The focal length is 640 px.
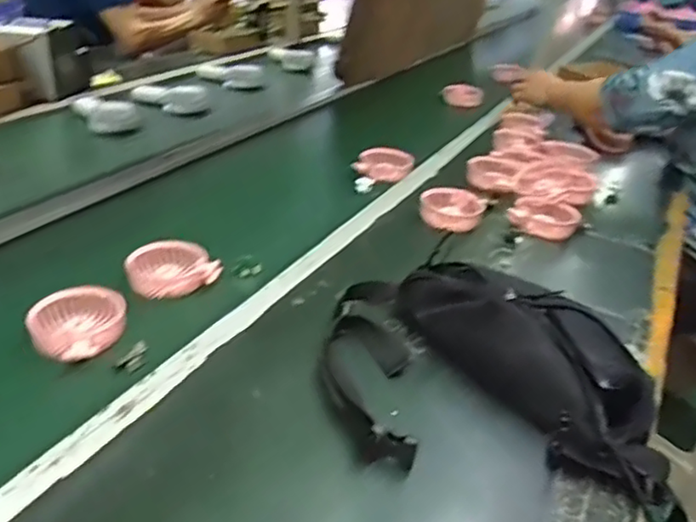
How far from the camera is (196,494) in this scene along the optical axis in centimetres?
49.9

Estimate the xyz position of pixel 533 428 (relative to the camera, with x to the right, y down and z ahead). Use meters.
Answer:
(0.166, 0.151, 0.570)

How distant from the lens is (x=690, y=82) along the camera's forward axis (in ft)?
3.536

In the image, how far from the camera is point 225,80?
1527 mm

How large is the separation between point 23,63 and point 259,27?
0.811 metres

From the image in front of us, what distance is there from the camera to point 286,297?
70.9 cm

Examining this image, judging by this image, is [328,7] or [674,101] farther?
[328,7]

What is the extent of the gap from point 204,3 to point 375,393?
1.501 m

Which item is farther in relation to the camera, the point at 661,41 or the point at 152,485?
the point at 661,41

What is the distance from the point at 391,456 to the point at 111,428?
0.761ft

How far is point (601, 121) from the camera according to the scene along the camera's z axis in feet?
4.025

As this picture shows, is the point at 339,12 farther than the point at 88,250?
Yes

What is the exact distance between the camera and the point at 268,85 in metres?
1.682

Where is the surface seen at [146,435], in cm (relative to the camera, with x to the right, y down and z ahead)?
(-16.7, 14.5, 52.7)

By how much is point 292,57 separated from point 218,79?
26.3 centimetres

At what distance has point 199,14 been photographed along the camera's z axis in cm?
177.7

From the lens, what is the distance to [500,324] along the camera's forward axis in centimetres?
61.7

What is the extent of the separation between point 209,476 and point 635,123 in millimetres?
1032

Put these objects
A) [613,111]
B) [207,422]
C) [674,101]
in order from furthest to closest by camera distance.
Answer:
[613,111] → [674,101] → [207,422]

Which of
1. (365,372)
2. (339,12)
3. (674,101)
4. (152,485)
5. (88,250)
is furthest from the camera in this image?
(339,12)

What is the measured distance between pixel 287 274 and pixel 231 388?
0.208 meters

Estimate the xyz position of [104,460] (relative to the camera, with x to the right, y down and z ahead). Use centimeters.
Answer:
(-19.2, 15.7, 50.0)

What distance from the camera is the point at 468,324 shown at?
0.633 meters
